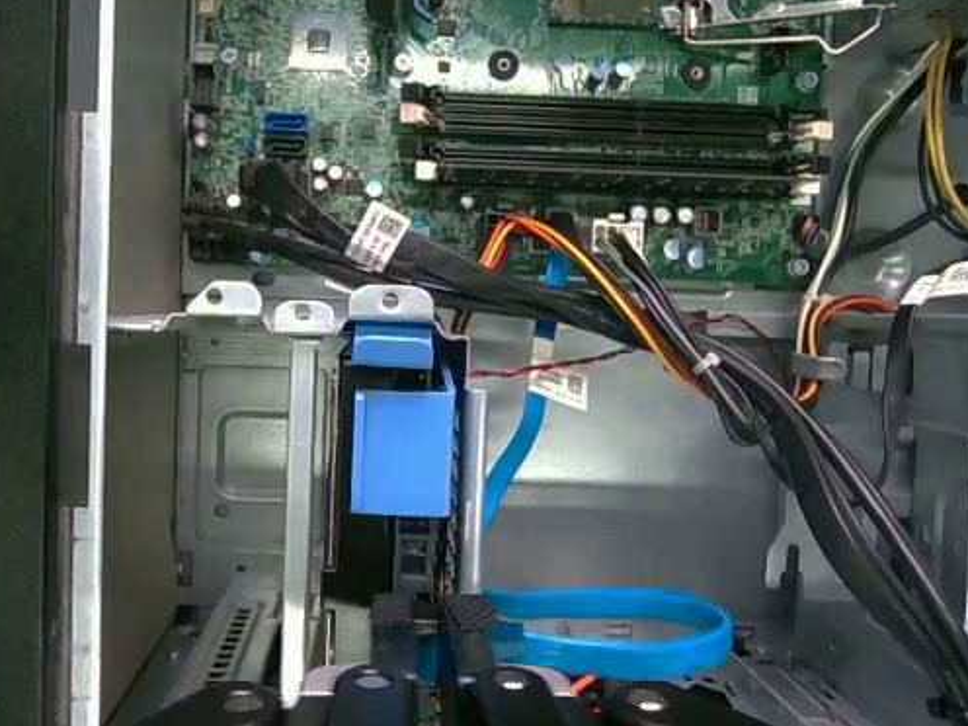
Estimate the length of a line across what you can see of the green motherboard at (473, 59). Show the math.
Actual size ~ 24.5 cm
Edge pixels: (193, 50), (823, 72)
Size in pixels = sqrt((823 - 193)**2 + (72 - 50)**2) = 630 px
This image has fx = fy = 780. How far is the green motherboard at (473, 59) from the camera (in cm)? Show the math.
Distance from the camera = focal length * actual size / size in pixels = 780 * 24.5 / 630 = 30.3 cm
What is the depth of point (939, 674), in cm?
19.3
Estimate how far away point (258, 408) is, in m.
0.315
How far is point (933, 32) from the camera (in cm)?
28.2
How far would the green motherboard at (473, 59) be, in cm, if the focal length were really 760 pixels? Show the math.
Distance from the camera = focal length * actual size / size in pixels = 760 * 24.5 / 630 = 29.6 cm
